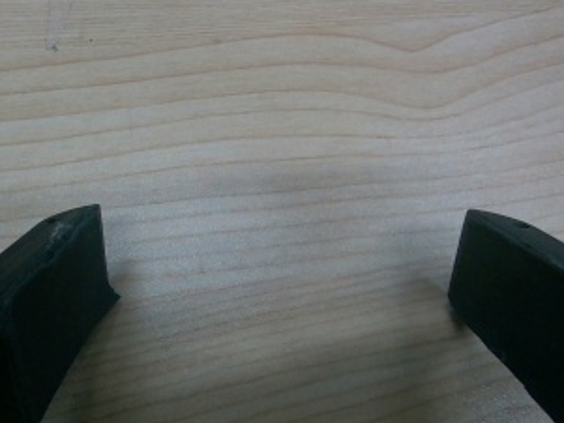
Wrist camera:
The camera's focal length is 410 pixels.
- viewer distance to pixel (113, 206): 0.11 m
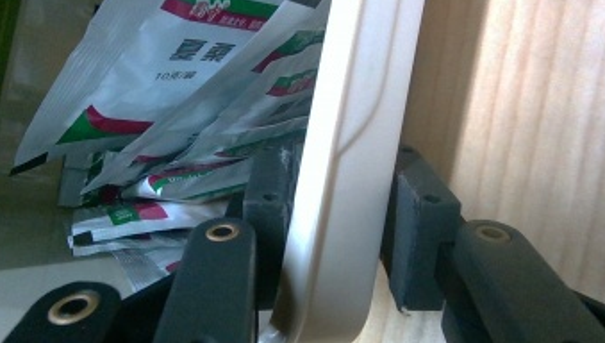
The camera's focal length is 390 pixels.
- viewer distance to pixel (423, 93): 0.13 m
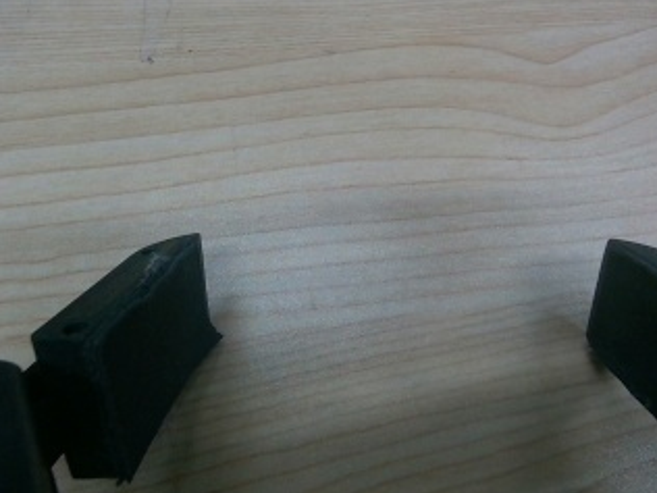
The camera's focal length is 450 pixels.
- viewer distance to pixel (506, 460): 0.09 m
